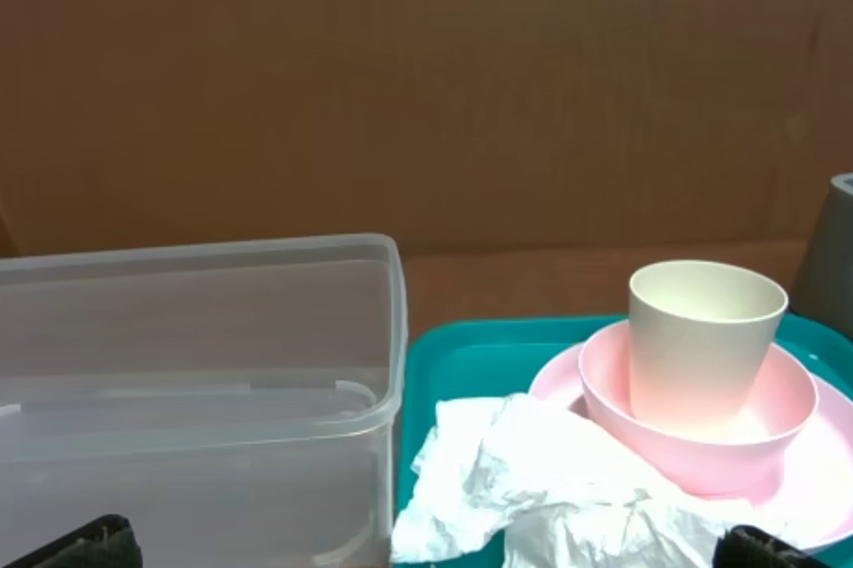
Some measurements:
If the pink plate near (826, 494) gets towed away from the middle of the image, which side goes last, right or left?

left

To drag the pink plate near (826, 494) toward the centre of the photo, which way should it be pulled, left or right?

left

